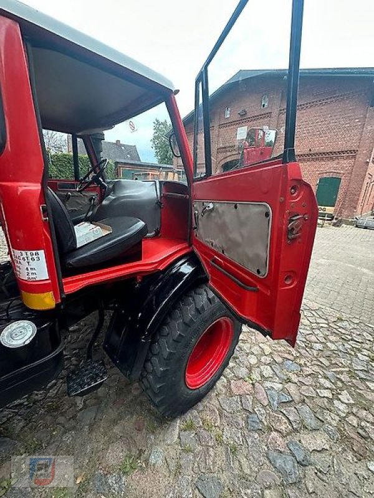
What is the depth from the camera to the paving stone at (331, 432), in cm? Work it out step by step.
Edge pixels: (325, 424), (338, 440)
True size across the line of sight ≈ 14.6 cm
Size in pixels = sqrt((338 - 325)^2 + (440 - 424)^2) = 21 px
Focal length ≈ 230 px
Distance from the camera = focal length * true size / size in pixels = 230 * 14.6 / 21 = 159.9 cm
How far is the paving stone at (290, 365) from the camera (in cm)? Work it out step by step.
Edge pixels: (281, 363), (299, 369)
True size across the line of sight ≈ 18.5 cm
Size in pixels = sqrt((299 - 281)^2 + (369 - 363)^2) = 19 px
Distance from the camera = focal length * true size / size in pixels = 230 * 18.5 / 19 = 223.9 cm
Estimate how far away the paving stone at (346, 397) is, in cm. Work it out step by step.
Edge pixels: (342, 391), (351, 404)
True size across the line of sight ≈ 13.4 cm
Size in pixels = sqrt((351 - 342)^2 + (404 - 391)^2) = 16 px
Distance from the camera = focal length * true size / size in pixels = 230 * 13.4 / 16 = 192.6 cm
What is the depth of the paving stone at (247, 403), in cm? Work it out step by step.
Edge pixels: (247, 395), (247, 411)
True size across the line of sight ≈ 12.9 cm
Size in pixels = 411 - 395 = 16 px
Distance from the camera = focal length * true size / size in pixels = 230 * 12.9 / 16 = 185.4 cm
